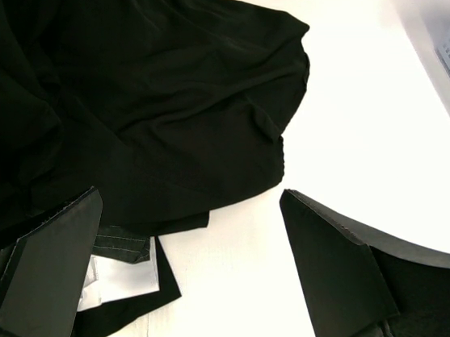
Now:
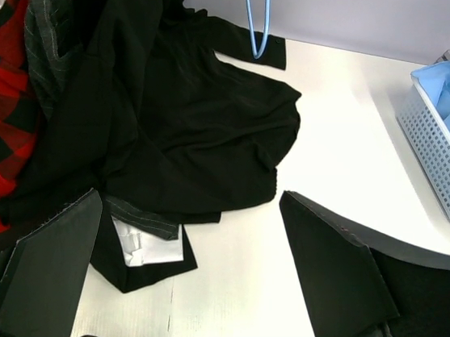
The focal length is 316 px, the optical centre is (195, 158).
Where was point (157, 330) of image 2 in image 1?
out of view
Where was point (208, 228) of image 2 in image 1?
[192, 237]
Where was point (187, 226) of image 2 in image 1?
[162, 239]
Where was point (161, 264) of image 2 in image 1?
[129, 300]
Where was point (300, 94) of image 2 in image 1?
[307, 27]
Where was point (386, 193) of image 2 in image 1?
[428, 154]
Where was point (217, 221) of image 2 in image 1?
[204, 225]
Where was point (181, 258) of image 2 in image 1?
[156, 287]
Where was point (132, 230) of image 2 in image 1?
hidden
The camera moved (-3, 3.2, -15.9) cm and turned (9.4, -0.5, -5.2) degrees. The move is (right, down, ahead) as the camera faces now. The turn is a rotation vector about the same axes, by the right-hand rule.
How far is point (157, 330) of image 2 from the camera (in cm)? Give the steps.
Match in image 1: out of view, so can't triangulate
Depth ~ 40.1 cm
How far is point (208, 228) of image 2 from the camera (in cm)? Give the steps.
Match in image 1: (192, 237)
Lens distortion: small
Corrected for the turn = (192, 237) rotated by (-9.4, 0.5, 5.2) degrees = (185, 294)
Disparity in y = 294 - 228 = 66 px
Pixels from centre = 294 - 158 = 136 px
Depth = (focal length * move down - pixels from centre * move ahead) / disparity = (316 * 3.2 - 136 * (-15.9)) / 66 = (1011.2 - (-2162.4)) / 66 = 3173.6 / 66 = 48.1 cm
